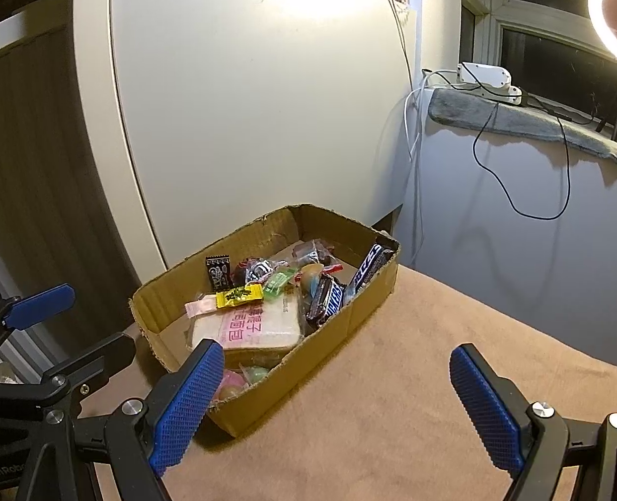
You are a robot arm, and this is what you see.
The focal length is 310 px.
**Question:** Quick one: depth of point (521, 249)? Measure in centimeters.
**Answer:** 60.1cm

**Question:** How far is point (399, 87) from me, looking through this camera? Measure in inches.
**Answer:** 22.7in

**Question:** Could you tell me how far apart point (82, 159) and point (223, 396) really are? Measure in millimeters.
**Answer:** 287mm

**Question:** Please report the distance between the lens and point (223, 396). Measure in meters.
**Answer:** 0.229m

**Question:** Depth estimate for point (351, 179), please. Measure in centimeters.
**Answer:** 58.3cm

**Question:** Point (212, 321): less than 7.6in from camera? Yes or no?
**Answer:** no

